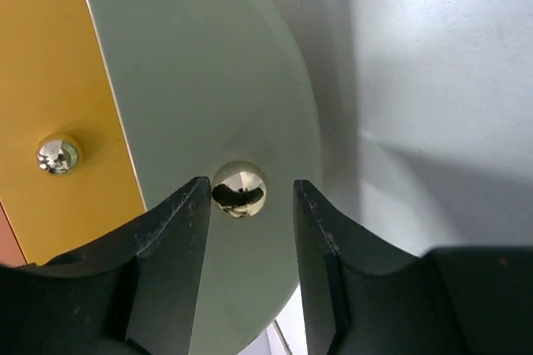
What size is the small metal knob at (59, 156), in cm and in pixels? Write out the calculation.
Real span ≈ 2.1 cm
Edge pixels: (59, 134), (59, 174)
Span in pixels = 174 - 134 = 40 px
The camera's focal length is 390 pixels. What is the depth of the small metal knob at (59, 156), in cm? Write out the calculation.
Distance from the camera = focal length × real span / span in pixels = 390 × 2.1 / 40 = 20.5 cm
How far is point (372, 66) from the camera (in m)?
0.149
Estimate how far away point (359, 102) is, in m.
0.165
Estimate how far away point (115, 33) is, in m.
0.130
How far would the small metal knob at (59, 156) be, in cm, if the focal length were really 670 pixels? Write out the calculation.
Distance from the camera = focal length × real span / span in pixels = 670 × 2.1 / 40 = 35.2 cm
